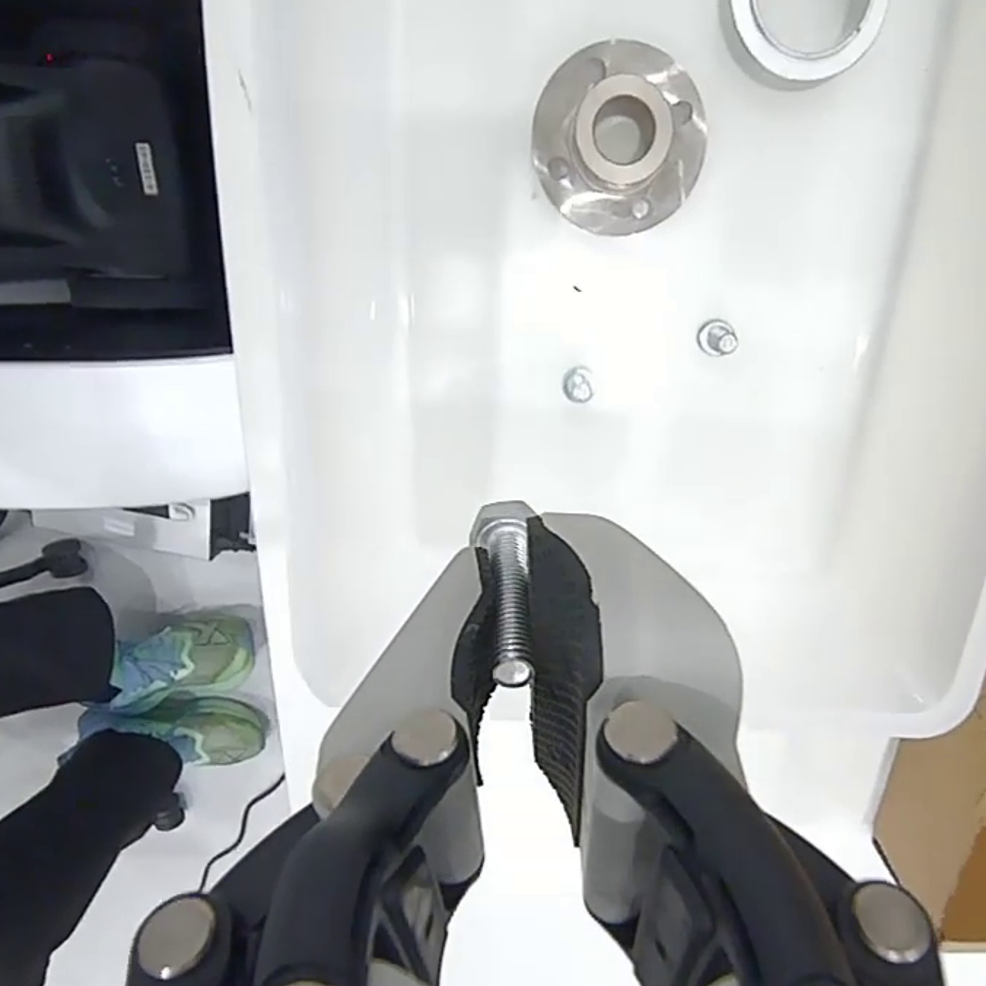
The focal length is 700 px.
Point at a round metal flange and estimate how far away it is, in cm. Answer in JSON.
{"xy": [616, 133], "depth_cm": 21.0}
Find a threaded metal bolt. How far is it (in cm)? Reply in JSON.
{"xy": [506, 540], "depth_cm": 12.8}
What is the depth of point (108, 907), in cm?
131.3
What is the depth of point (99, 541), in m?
1.004
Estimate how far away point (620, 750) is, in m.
0.084
